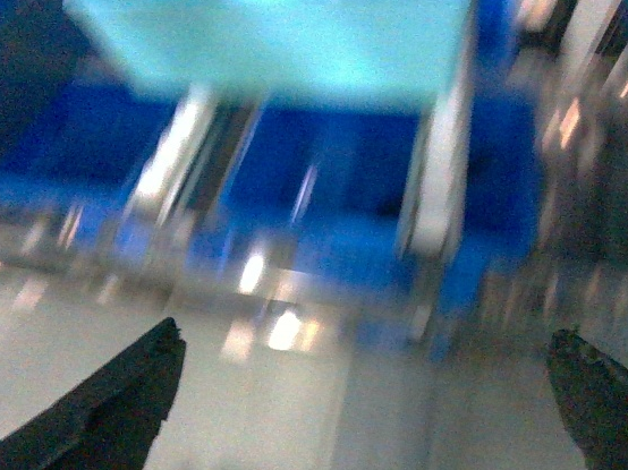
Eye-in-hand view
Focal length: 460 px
Q1. Tell me how far into the scene pixel (115, 44) sits, measured from the camera.
A) 89.6 centimetres
B) 20.5 centimetres
C) 42.9 centimetres
A1. C) 42.9 centimetres

Q2. Check whether the distance from the camera to pixel (402, 32) exceeds 20 centimetres.
A) No
B) Yes
A2. B) Yes

Q3. What's the distance from my viewpoint to pixel (421, 103)?
A) 21.8 centimetres
B) 40.6 centimetres
A3. B) 40.6 centimetres

Q4. Give me the depth of pixel (592, 381).
A) 4.8 centimetres
B) 8.2 centimetres
C) 1.6 centimetres
D) 2.8 centimetres
A4. B) 8.2 centimetres

